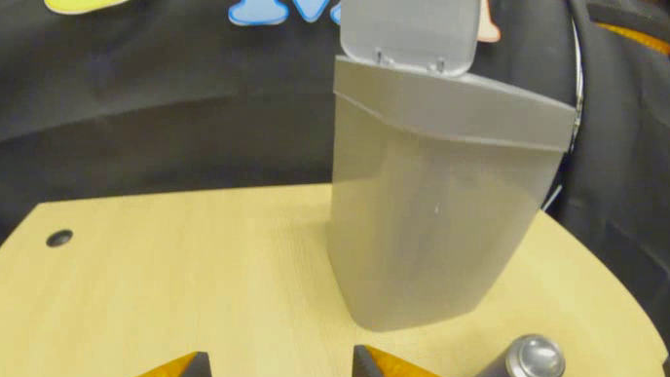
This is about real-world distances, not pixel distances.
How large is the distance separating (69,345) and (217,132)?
0.535 m

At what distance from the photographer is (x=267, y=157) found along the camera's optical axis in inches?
26.78

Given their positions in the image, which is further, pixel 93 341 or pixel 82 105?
pixel 82 105

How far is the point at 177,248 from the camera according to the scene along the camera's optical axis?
1.307 feet

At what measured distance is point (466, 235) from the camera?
24.7cm

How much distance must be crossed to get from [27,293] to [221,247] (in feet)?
1.027

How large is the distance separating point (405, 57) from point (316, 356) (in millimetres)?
411

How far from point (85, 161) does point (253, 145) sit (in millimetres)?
406

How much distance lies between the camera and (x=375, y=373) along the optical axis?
0.110 m

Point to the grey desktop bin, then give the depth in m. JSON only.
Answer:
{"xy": [434, 202], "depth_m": 0.220}

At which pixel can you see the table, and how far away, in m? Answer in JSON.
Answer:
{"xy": [162, 289], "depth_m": 0.320}

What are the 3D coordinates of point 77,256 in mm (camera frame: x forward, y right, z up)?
(341, -385, -109)

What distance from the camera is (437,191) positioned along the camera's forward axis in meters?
0.216

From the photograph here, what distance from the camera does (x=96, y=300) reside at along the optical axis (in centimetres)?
27.8

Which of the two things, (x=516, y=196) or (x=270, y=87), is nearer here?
(x=516, y=196)

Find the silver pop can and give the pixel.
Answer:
[522,366]

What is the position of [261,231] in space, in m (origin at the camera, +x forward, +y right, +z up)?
(0.465, -0.113, -0.075)

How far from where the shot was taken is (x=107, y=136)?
54.5 cm

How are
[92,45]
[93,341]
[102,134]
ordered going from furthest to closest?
1. [102,134]
2. [92,45]
3. [93,341]

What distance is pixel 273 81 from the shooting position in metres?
0.607
